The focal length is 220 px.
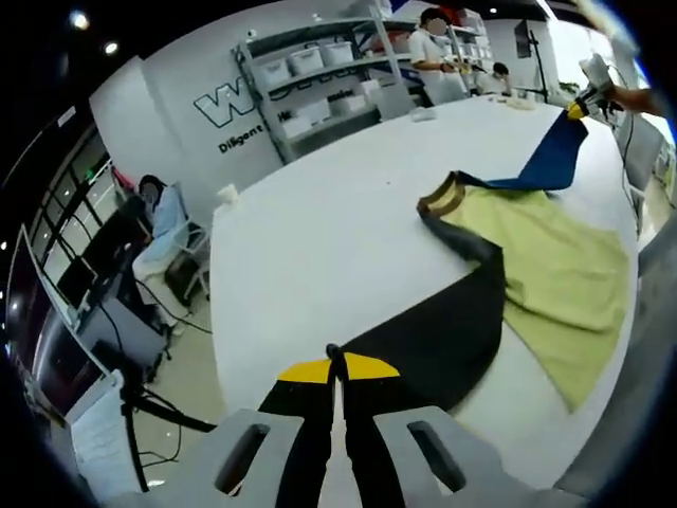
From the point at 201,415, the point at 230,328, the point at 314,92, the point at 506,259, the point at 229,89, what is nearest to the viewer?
the point at 506,259

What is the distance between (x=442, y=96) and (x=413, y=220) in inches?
58.36

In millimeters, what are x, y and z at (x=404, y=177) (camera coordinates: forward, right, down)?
(516, 151, -187)

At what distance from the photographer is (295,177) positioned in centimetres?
77.4

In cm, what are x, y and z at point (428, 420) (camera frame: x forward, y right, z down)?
(5.1, 2.6, 5.1)

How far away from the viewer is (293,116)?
2.043 metres

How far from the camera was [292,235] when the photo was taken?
480mm

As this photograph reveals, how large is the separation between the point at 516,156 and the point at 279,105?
2480 millimetres

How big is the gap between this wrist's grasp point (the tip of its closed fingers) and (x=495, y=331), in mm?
182

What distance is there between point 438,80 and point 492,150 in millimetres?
1209

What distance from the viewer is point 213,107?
1750 millimetres

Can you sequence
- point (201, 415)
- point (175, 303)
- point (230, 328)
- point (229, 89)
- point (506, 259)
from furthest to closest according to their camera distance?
point (229, 89) → point (175, 303) → point (201, 415) → point (230, 328) → point (506, 259)

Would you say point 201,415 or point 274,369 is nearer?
point 274,369

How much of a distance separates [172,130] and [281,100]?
1.281 meters

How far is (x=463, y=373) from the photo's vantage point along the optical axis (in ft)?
0.565

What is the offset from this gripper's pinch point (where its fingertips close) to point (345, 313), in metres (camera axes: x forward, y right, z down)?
(0.169, 0.006, 0.030)

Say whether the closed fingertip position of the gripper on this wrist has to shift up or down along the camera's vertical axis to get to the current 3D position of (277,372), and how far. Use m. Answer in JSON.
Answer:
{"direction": "down", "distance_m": 0.104}

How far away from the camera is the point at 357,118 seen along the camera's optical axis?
242.5 centimetres

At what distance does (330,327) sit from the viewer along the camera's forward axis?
11.17 inches

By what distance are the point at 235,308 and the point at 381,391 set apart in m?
0.367

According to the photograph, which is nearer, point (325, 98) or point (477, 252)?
point (477, 252)

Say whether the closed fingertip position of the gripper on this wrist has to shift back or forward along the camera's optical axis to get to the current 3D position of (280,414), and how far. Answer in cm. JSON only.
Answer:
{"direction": "back", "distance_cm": 6.5}

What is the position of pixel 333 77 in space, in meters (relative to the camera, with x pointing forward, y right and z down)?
(2.192, -0.118, -2.204)

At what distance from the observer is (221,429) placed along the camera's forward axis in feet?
0.146

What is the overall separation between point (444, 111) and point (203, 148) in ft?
7.581

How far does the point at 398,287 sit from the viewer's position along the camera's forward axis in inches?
11.66

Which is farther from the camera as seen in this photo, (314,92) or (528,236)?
(314,92)
